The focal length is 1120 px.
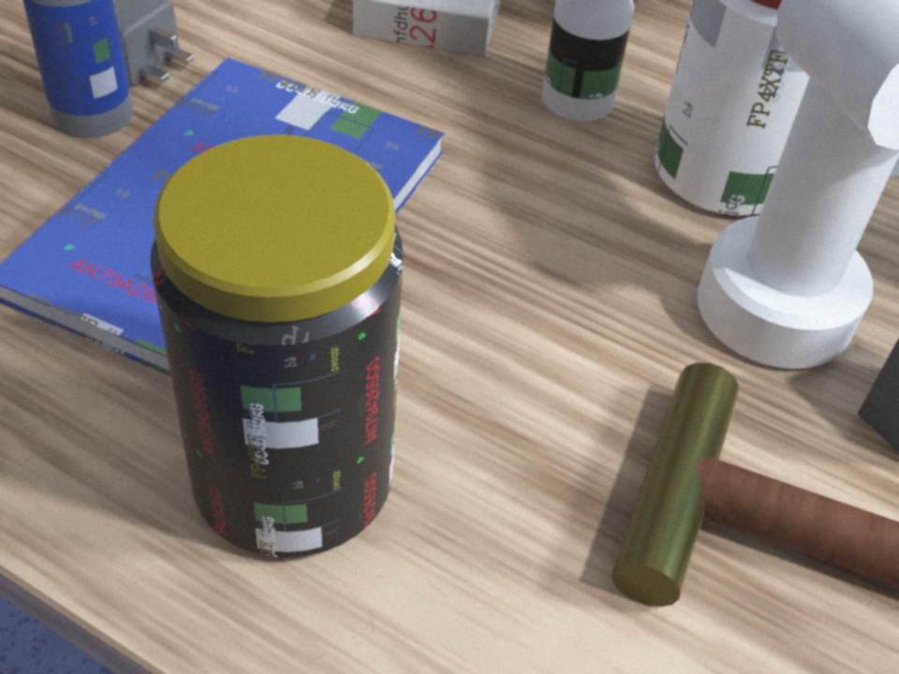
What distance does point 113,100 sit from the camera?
1.959ft

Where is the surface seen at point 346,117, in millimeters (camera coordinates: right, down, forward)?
(-56, -119, 610)

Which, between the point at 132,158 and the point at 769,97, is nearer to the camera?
the point at 769,97

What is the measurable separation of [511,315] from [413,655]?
7.15 inches

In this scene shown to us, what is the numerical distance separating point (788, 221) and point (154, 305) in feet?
0.932

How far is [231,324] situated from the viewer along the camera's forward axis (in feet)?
1.129

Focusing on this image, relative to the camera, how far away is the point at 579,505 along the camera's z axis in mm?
469

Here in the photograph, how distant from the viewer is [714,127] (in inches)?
21.95

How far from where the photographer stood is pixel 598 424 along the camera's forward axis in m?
0.499

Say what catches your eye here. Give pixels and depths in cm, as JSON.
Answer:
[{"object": "jar", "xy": [282, 338], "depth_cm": 34.4}, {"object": "hammer", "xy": [731, 501], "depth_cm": 45.0}]

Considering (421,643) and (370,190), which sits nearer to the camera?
(370,190)

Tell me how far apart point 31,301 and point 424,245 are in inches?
7.44

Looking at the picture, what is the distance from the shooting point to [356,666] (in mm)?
416

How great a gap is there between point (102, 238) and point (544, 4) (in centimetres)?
33.9

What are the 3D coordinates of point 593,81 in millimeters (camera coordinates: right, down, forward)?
(80, -142, 625)

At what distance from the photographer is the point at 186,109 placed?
60.6 centimetres

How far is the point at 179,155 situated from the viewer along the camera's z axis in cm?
58.0

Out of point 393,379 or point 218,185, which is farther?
point 393,379
